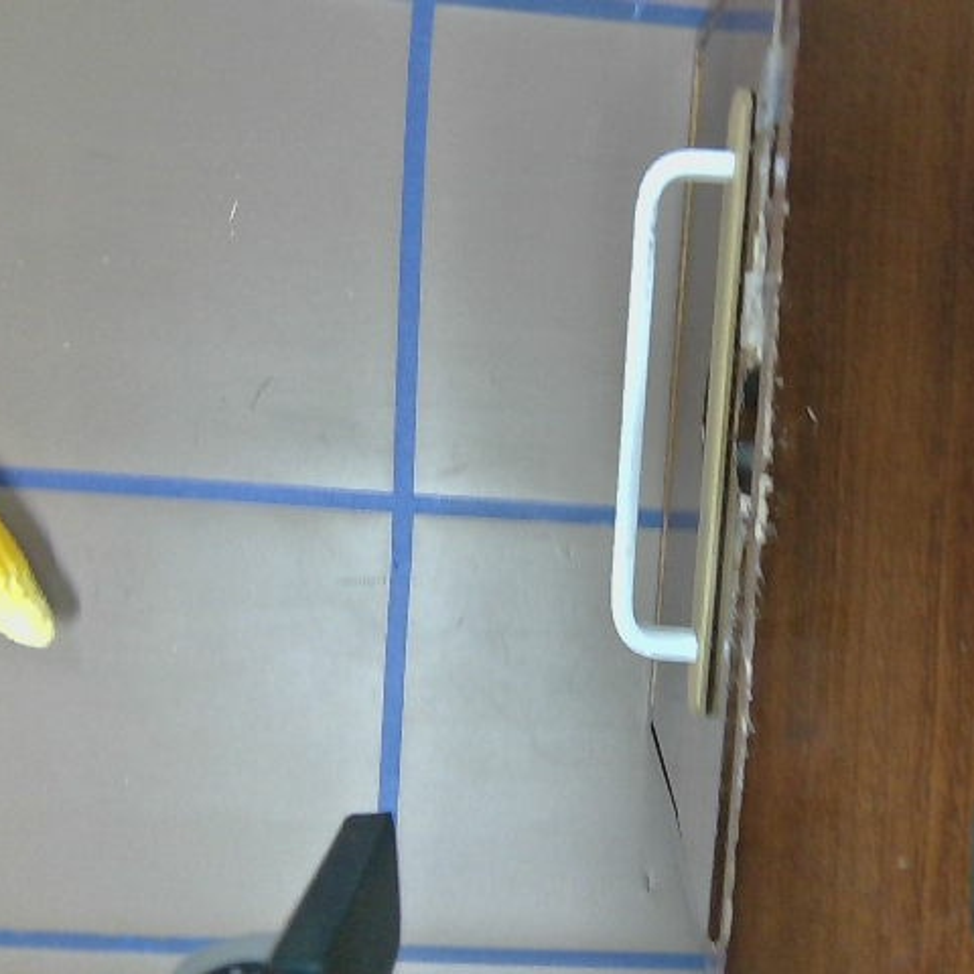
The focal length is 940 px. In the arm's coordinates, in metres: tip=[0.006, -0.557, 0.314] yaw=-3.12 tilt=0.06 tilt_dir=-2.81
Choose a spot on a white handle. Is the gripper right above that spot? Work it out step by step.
White handle: at (668, 644)
Spot straight below the gripper: (616, 617)
Offset right in the picture ≈ 0.018 m
Offset up in the picture ≈ -0.010 m
Picture right, in the arm's axes = (cos(yaw), sin(yaw)) = (cos(-3.12), sin(-3.12)) = (-1.000, -0.022)
Picture up, in the arm's axes = (-sin(yaw), cos(yaw)) = (0.022, -1.000)
Move = offset right × picture right + offset up × picture up = 0.018 × (-1.000, -0.022) + (-0.010) × (0.022, -1.000) = (-0.018, 0.010) m
Target = tip + move = (0.006, -0.557) + (-0.018, 0.010) = (-0.012, -0.547) m
Distance to move = √((-0.018)² + 0.010²) = 0.021 m
Lined up (within 0.02 m)? 0.021 ≥ 0.02, so no
